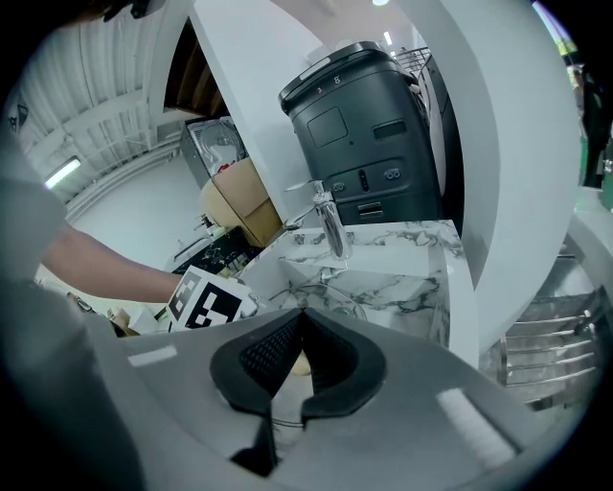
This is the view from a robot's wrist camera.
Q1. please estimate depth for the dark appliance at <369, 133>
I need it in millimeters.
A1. about 430 mm

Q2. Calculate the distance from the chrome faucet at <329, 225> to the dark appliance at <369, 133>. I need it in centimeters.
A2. about 42.6 cm

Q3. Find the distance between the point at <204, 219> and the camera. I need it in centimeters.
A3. about 98.4 cm

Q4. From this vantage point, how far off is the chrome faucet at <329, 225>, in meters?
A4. about 0.284 m

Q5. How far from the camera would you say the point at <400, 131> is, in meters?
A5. about 0.377 m

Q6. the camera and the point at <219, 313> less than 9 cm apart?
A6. no

